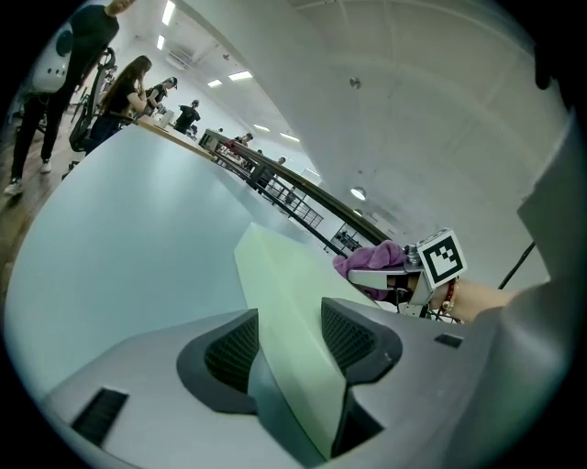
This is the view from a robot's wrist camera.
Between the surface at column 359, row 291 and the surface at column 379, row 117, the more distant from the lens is the surface at column 379, row 117.
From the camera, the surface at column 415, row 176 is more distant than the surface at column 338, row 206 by 208.6 cm.
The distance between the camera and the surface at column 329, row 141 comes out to 339.9 cm.
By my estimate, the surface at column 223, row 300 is 13.7 cm from the camera.
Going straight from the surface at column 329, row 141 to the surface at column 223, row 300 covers 435.4 cm.
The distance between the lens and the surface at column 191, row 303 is 10.8 cm.
